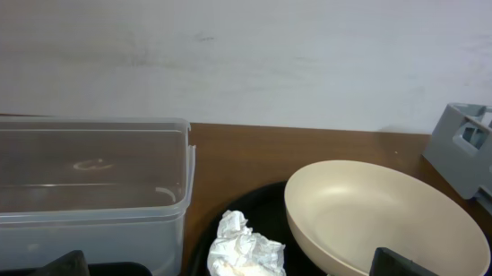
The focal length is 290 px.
Of the tissue and the shallow black tray at pixel (260,204), the object closer to the gripper's fingertips is the tissue.
The photo shows the tissue, relative to the small bowl at pixel (361,207), on the left.
the on-screen vertical direction for getting the tissue to the small bowl at pixel (361,207) is up
